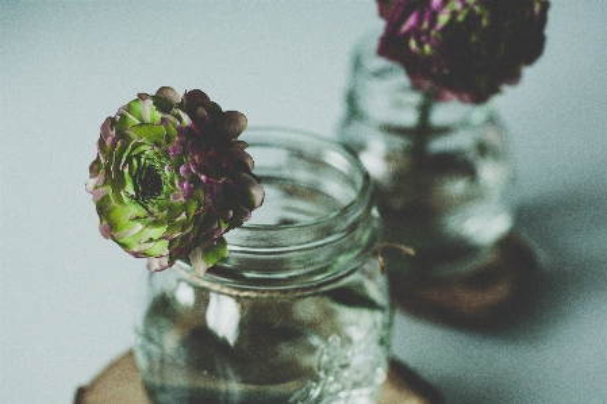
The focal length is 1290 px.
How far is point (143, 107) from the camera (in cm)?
42.8
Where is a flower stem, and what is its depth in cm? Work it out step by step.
Pixel: (422, 130)
Endpoints: (415, 169), (429, 92)
Apparent size = √((429 − 415)² + (169 − 92)²) = 78 px
True size ≈ 3.5 cm
Distance = focal length × true size / apparent size = 1290 × 3.5 / 78 = 57.9 cm
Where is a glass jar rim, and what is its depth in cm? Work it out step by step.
Pixel: (308, 235)
Endpoints: (262, 289), (340, 143)
Apparent size = √((340 − 262)² + (289 − 143)²) = 166 px
True size ≈ 5.9 cm
Distance = focal length × true size / apparent size = 1290 × 5.9 / 166 = 45.8 cm
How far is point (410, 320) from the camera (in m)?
0.563
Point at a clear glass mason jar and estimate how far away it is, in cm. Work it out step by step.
Pixel: (427, 168)
Endpoints: (360, 41), (481, 265)
Apparent size = √((481 − 360)² + (265 − 41)²) = 255 px
True size ≈ 11.4 cm
Distance = focal length × true size / apparent size = 1290 × 11.4 / 255 = 57.7 cm
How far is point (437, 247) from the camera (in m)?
0.569
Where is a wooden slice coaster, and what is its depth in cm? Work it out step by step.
Pixel: (472, 289)
Endpoints: (396, 306), (536, 272)
Apparent size = √((536 − 396)² + (306 − 272)²) = 144 px
True size ≈ 6.3 cm
Distance = focal length × true size / apparent size = 1290 × 6.3 / 144 = 56.4 cm
